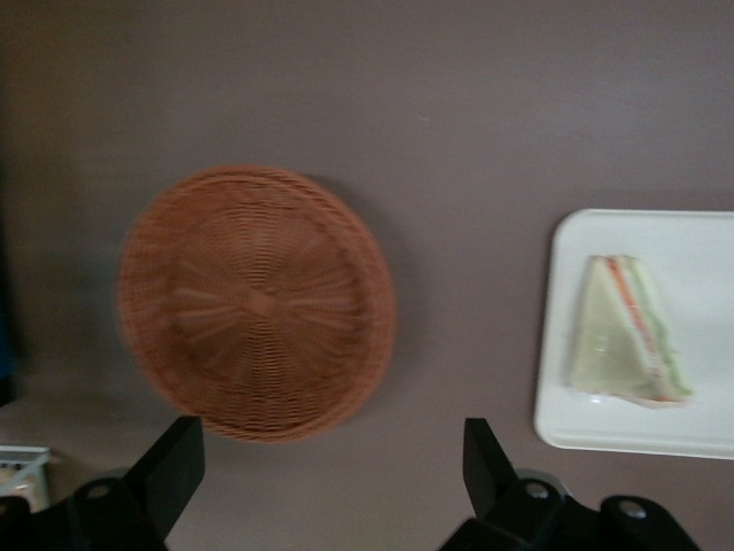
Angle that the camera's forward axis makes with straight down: 14 deg
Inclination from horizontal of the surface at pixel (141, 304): 55 deg
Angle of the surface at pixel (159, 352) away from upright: 35 deg
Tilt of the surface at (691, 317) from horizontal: 0 deg
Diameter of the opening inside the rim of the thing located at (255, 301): 274 mm
